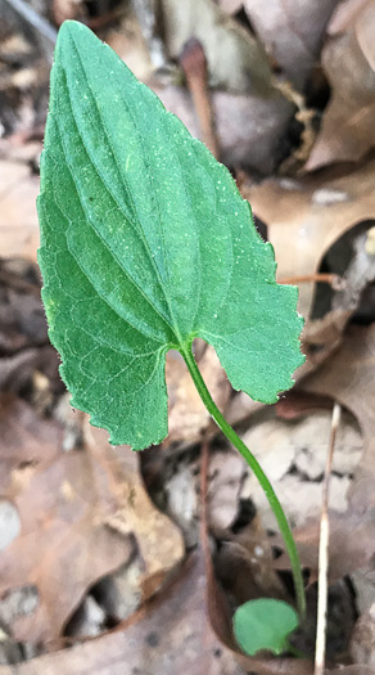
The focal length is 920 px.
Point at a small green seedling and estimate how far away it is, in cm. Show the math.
Location: (152, 269)
Edge pixels: (69, 22), (280, 644)
Size in pixels = sqrt((280 - 69)**2 + (644 - 22)**2) = 657 px
True size ~ 9.6 cm
Distance = focal length * true size / size in pixels = 920 * 9.6 / 657 = 13.4 cm
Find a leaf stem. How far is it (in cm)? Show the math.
Location: (258, 475)
Edge pixels: (184, 349), (305, 613)
Size in pixels = sqrt((305 - 184)**2 + (613 - 349)**2) = 290 px
True size ~ 4.6 cm
Distance = focal length * true size / size in pixels = 920 * 4.6 / 290 = 14.6 cm
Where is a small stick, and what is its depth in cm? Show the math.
Location: (325, 552)
Edge pixels: (317, 673), (335, 403)
Size in pixels = sqrt((335 - 317)**2 + (673 - 403)**2) = 271 px
True size ~ 4.8 cm
Distance = focal length * true size / size in pixels = 920 * 4.8 / 271 = 16.3 cm
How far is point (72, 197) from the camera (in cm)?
13.1
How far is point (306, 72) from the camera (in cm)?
20.6
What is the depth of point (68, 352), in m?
0.132
